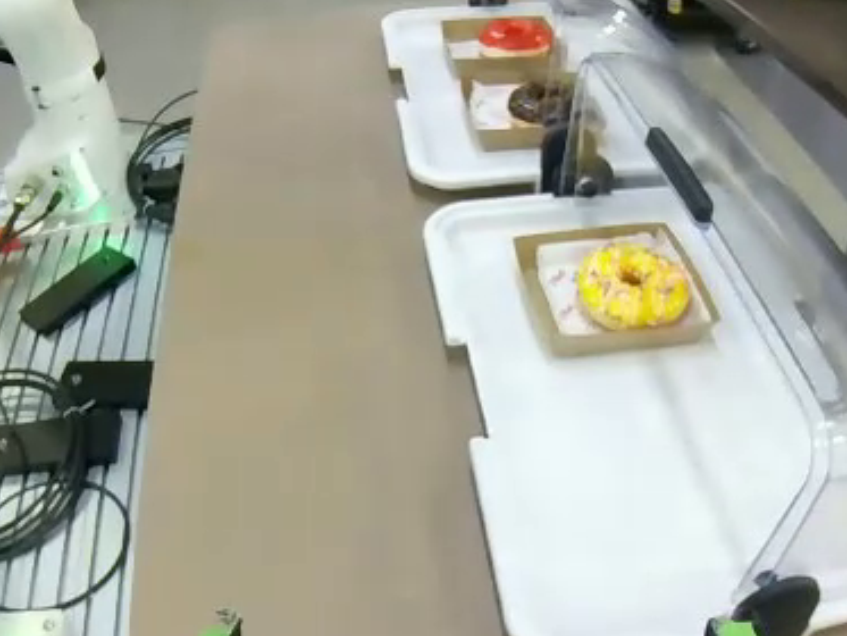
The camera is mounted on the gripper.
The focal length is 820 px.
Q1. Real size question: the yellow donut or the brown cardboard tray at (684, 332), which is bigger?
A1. the brown cardboard tray

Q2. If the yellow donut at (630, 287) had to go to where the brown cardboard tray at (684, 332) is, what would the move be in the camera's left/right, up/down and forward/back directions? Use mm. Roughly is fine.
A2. right 40 mm; down 38 mm; back 19 mm

